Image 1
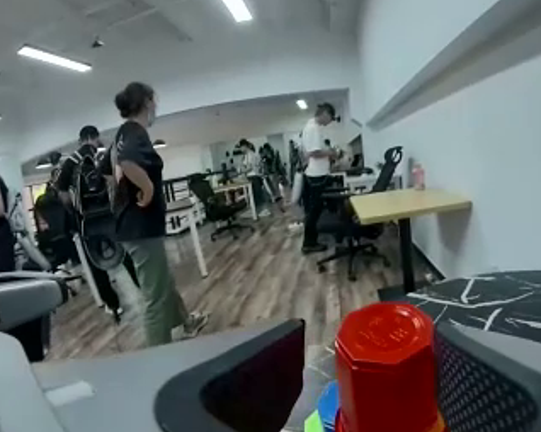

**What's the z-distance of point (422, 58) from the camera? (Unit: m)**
1.051

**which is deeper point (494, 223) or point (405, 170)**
point (405, 170)

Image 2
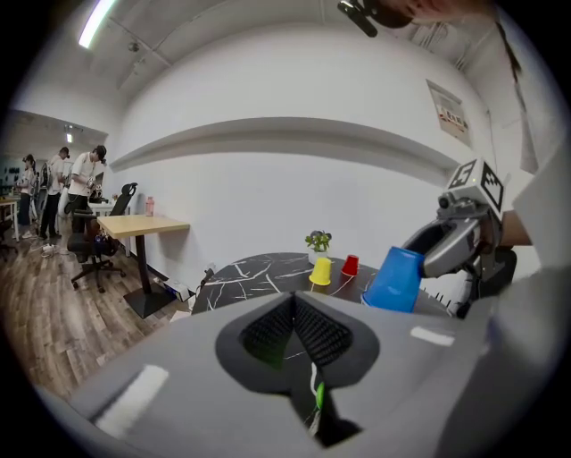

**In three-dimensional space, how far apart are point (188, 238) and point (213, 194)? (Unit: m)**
0.461

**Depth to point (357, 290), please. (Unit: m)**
0.392

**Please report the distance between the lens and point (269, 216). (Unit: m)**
0.861

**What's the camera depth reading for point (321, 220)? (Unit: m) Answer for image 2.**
0.805

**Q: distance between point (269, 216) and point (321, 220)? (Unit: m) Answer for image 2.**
0.329

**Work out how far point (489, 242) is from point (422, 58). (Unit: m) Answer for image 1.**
1.050

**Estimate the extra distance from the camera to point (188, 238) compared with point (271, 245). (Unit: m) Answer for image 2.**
0.133

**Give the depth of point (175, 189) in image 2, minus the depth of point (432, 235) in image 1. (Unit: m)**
-0.679

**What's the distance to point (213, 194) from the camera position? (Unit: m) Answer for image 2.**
0.927

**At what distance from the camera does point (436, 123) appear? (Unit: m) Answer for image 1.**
1.344

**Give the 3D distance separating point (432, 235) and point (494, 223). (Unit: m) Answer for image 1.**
0.883

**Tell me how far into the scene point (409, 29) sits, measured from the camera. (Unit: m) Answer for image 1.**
1.176

